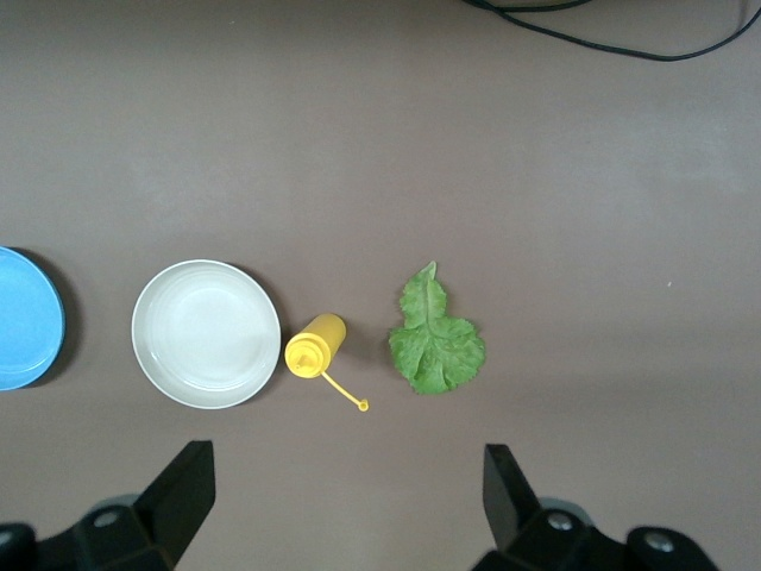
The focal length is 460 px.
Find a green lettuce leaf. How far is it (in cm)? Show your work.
Position in the image: (436, 350)
Edges: (403, 295), (458, 384)
Size in the image = √((458 − 403)² + (384 − 295)²) = 105 px
Physical size ≈ 13.6 cm
Depth = focal length × physical size / size in the image = 460 × 13.6 / 105 = 59.6 cm
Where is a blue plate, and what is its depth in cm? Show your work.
Position in the image: (30, 302)
Edges: (32, 263), (32, 382)
Size in the image = 382 − 263 = 119 px
Physical size ≈ 15.7 cm
Depth = focal length × physical size / size in the image = 460 × 15.7 / 119 = 60.7 cm
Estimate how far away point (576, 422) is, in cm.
61.1
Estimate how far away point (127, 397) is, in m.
0.639
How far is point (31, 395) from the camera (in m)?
0.645
